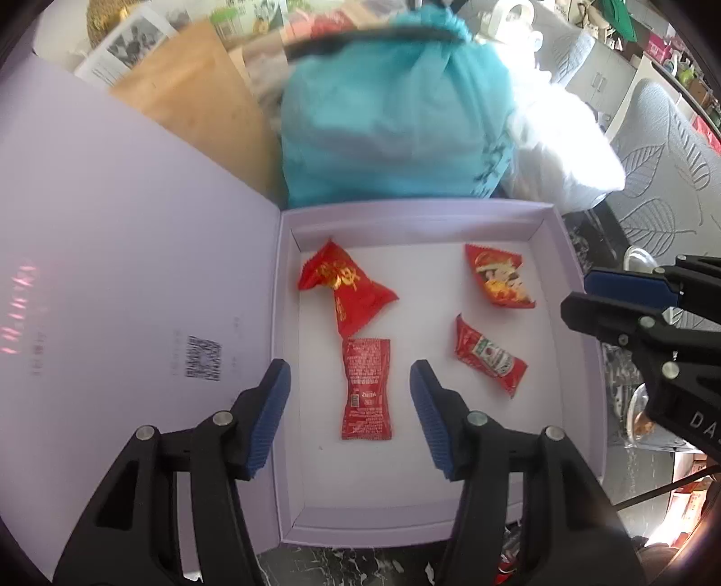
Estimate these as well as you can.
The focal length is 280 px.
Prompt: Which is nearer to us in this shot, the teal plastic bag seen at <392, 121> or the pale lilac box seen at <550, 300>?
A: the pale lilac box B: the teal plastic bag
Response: B

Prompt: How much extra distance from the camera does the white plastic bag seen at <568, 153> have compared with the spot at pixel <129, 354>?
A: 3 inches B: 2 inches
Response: A

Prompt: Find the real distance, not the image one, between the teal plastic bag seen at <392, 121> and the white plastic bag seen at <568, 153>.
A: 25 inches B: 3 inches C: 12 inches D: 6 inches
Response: D

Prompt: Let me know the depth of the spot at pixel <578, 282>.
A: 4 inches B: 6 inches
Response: B

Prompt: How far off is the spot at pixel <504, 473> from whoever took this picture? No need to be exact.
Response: 2 inches

